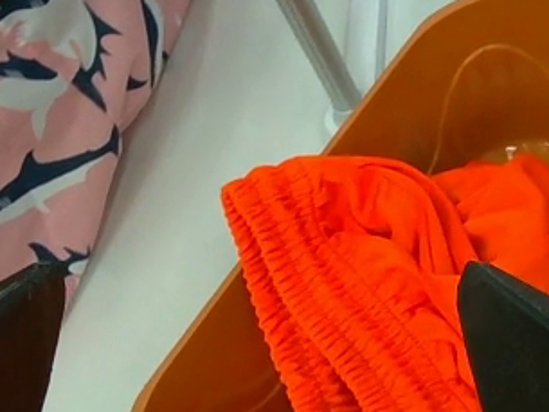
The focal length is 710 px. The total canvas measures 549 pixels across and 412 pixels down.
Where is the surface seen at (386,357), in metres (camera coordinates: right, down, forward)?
(0.051, 0.069, 0.326)

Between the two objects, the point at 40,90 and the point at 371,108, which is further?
the point at 40,90

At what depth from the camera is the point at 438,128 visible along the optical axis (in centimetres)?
48.1

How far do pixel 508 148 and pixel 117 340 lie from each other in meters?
0.350

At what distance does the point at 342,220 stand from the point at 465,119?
149 millimetres

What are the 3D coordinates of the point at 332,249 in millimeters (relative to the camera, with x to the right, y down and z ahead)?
(31, 23, 377)

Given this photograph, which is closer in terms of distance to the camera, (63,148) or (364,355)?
(364,355)

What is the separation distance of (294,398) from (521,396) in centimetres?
23.5

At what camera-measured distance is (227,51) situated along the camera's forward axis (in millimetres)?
725

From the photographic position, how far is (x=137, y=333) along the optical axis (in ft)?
1.940

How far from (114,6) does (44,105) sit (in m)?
0.098

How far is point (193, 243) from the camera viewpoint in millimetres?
617

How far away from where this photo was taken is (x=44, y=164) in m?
0.573

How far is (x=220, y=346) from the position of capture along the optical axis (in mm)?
396

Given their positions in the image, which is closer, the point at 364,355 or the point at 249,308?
the point at 364,355

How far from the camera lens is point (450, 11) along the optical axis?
423 mm

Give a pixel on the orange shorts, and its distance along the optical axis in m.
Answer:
[404,290], 0.349 m

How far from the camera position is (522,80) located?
468 millimetres
